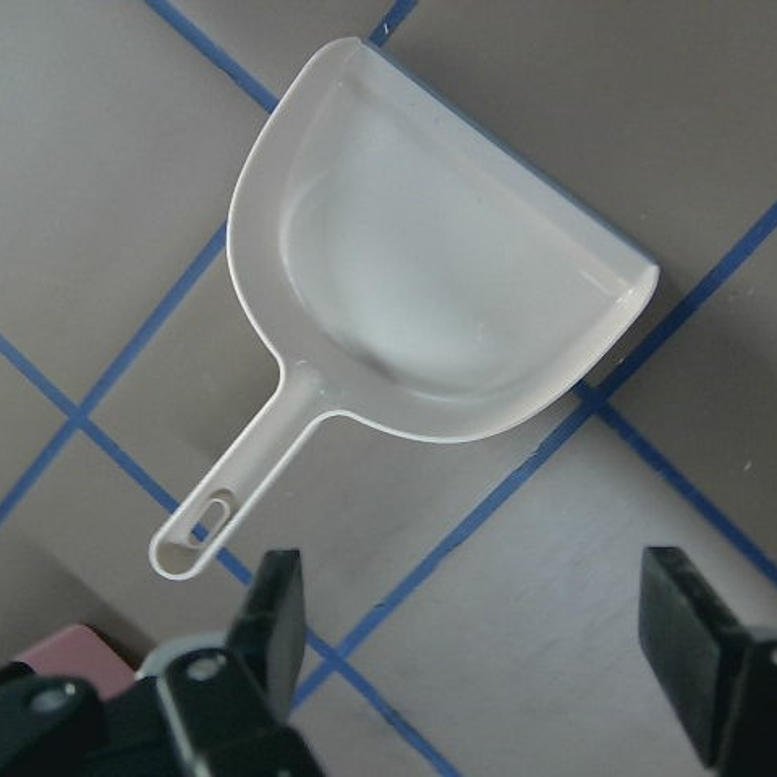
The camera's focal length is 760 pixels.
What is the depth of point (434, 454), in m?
0.471
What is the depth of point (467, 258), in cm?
44.6
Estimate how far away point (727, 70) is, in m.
0.413
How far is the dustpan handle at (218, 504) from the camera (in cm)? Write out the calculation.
Real size ≈ 14.5 cm
Edges: (163, 576), (319, 375)
Size in pixels = sqrt((319 - 163)^2 + (576 - 375)^2) = 254 px
Depth = focal length * real size / size in pixels = 760 * 14.5 / 254 = 43.4 cm
